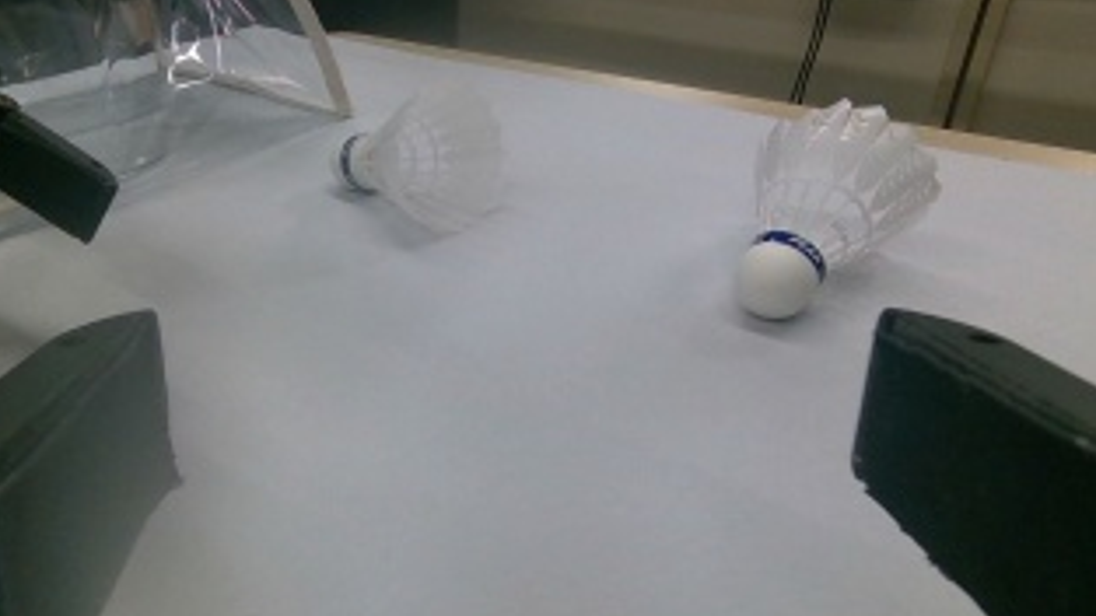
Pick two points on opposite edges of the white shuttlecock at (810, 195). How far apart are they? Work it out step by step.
Actual size: about 5.4 cm
Edges: (767, 141), (858, 257)
Apparent size = sqrt((858 - 767)^2 + (257 - 141)^2) = 147 px
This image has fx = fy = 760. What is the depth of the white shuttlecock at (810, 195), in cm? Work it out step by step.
Depth = focal length * actual size / apparent size = 760 * 5.4 / 147 = 27.9 cm
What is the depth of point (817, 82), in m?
1.410
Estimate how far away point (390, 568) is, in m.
0.172
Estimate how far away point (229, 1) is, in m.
0.436
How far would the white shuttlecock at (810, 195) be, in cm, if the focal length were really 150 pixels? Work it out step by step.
Depth = focal length * actual size / apparent size = 150 * 5.4 / 147 = 5.5 cm
